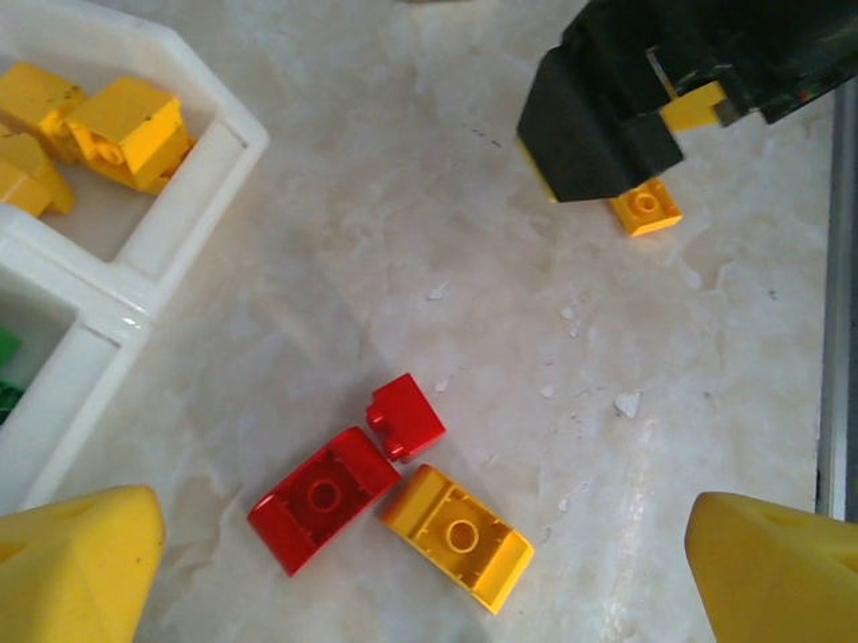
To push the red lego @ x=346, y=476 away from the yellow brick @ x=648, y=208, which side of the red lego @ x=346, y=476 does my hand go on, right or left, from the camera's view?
Right.

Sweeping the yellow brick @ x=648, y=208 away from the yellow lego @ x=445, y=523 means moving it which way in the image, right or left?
Right.

